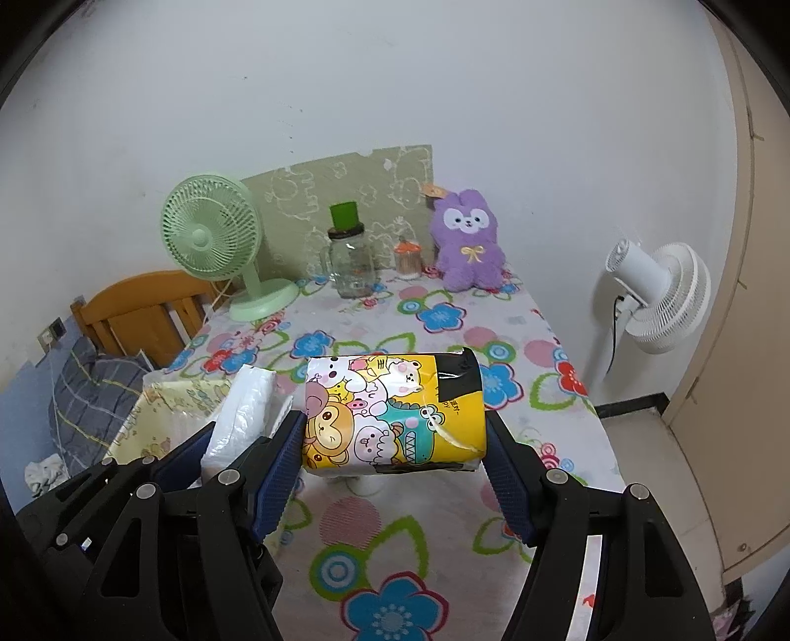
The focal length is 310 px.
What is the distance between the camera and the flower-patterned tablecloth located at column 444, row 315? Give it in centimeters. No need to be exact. 52 cm
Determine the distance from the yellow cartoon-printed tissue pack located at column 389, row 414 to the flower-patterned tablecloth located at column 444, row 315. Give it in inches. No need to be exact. 17 in
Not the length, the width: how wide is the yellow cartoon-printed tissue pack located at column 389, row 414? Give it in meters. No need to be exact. 0.07 m
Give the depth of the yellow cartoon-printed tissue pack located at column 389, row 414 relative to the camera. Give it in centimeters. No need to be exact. 11 cm
